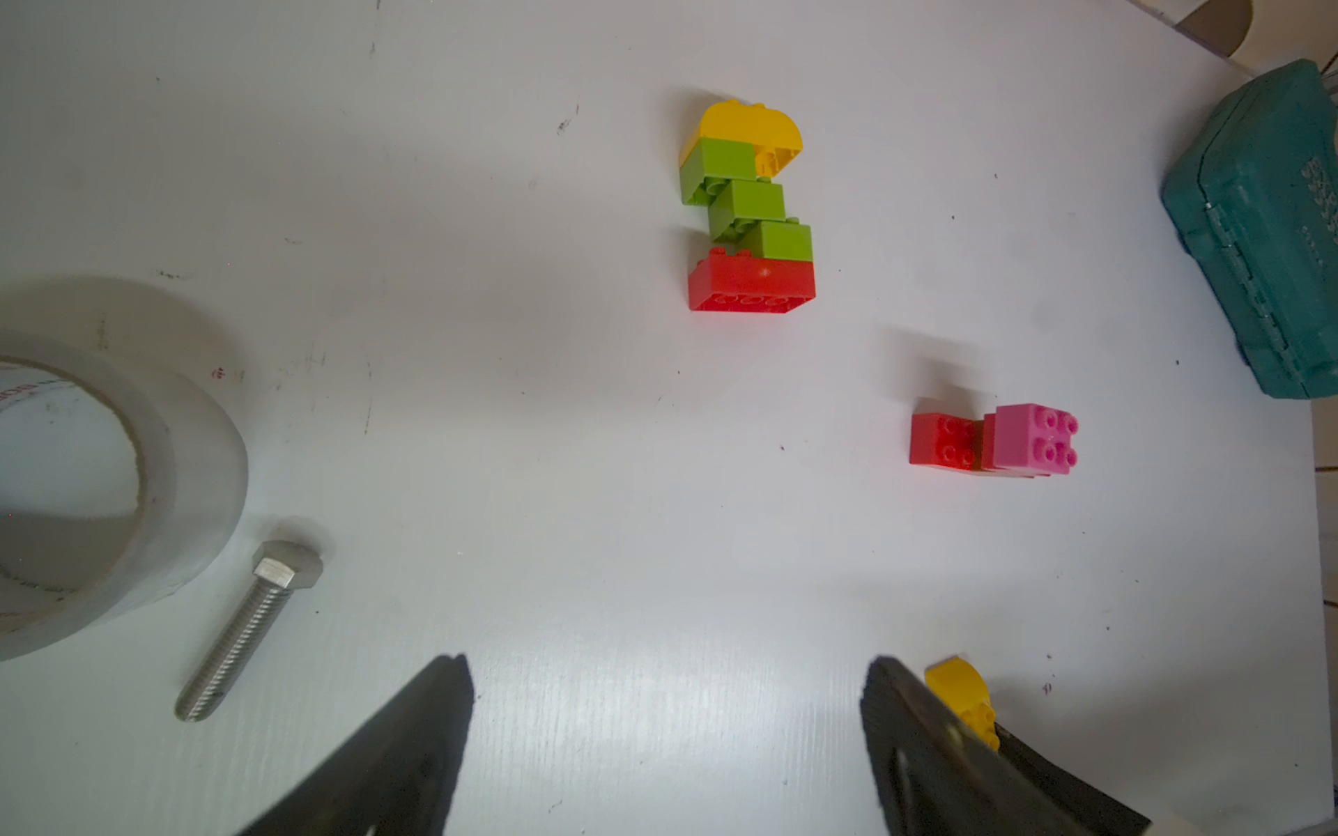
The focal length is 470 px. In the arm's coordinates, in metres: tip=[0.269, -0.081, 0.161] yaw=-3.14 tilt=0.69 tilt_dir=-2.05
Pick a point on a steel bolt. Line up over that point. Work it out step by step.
Steel bolt: at (290, 567)
Where the gripper would land: (560, 561)
Gap right in the image ≈ -0.107 m
Gap up in the image ≈ 0.006 m
Image right, in the arm's axes = (cos(yaw), sin(yaw)) = (cos(-3.14), sin(-3.14)) = (-1.000, -0.002)
Image up, in the arm's axes = (-sin(yaw), cos(yaw)) = (0.002, -1.000)
Move = gap right * image right + gap up * image up = -0.107 * (-1.000, -0.002) + 0.006 * (0.002, -1.000) = (0.107, -0.006) m
New position = tip + move = (0.269, -0.081) + (0.107, -0.006) = (0.376, -0.087) m
Distance to move = sqrt(0.107^2 + (-0.006)^2) = 0.107 m
Lined up before moving (within 0.02 m)? 0.107 >= 0.02, so no
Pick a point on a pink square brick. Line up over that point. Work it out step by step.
Pink square brick: at (1033, 430)
Where the gripper would land: (560, 561)
Gap right in the image ≈ 0.258 m
Gap up in the image ≈ 0.065 m
Image right, in the arm's axes = (cos(yaw), sin(yaw)) = (cos(-3.14), sin(-3.14)) = (-1.000, -0.002)
Image up, in the arm's axes = (-sin(yaw), cos(yaw)) = (0.002, -1.000)
Move = gap right * image right + gap up * image up = 0.258 * (-1.000, -0.002) + 0.065 * (0.002, -1.000) = (-0.258, -0.066) m
New position = tip + move = (0.269, -0.081) + (-0.258, -0.066) = (0.011, -0.147) m
Distance to move = sqrt((-0.258)^2 + (-0.066)^2) = 0.266 m
Lined up before moving (within 0.02 m)? 0.266 >= 0.02, so no
